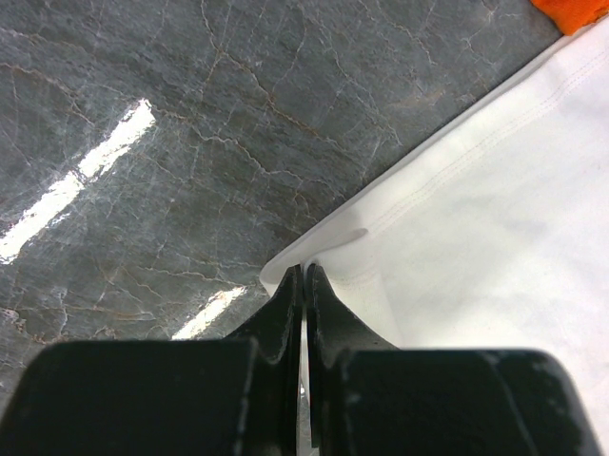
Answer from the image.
What is the direct line distance between the spot at (2,237) and the spot at (31,306) in mm? Answer: About 29 millimeters apart.
Which sits further from the lens, the spot at (2,237) or the spot at (546,302)? Answer: Probably the spot at (546,302).
what depth is the spot at (194,78) at
(in mm) Answer: Roughly 137 millimeters from the viewpoint.
